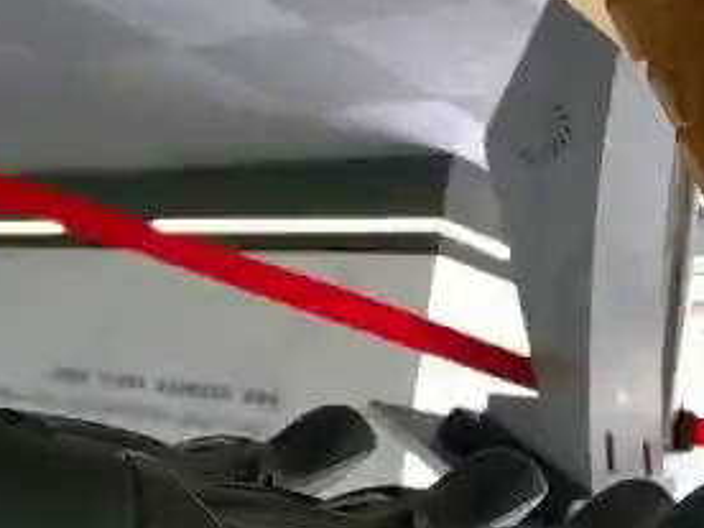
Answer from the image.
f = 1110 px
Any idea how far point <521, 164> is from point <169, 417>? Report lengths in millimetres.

Close to 2764 mm.

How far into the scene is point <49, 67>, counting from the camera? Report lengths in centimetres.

Its depth is about 337.0 cm.

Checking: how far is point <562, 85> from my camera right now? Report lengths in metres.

Point <562, 85> sits about 1.493 m away.

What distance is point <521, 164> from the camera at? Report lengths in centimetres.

I'd say 150.7 cm.

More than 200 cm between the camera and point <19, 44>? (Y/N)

Y

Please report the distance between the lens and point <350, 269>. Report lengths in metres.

That's 3.723 m.

